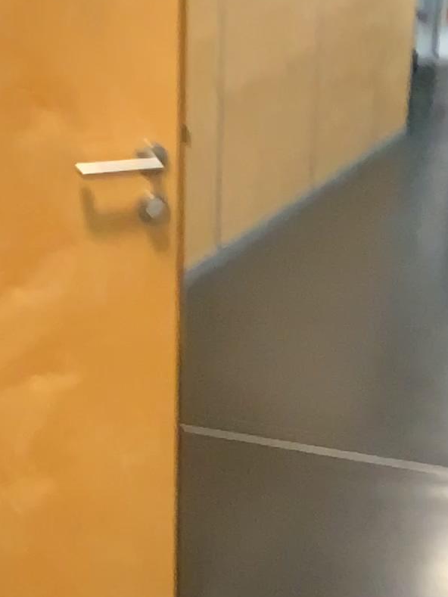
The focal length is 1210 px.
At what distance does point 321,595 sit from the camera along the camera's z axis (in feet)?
8.54

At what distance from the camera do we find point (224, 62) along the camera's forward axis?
5075 mm

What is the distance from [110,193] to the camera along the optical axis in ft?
6.72

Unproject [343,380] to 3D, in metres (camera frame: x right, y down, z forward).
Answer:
(0.37, 0.25, 3.76)

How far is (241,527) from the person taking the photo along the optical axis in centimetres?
287

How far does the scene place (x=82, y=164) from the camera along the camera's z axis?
6.66ft

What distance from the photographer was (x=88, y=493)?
2251 millimetres

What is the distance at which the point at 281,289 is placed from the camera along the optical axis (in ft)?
15.2

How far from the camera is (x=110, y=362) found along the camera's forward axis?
2168 mm

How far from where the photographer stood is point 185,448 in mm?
3229
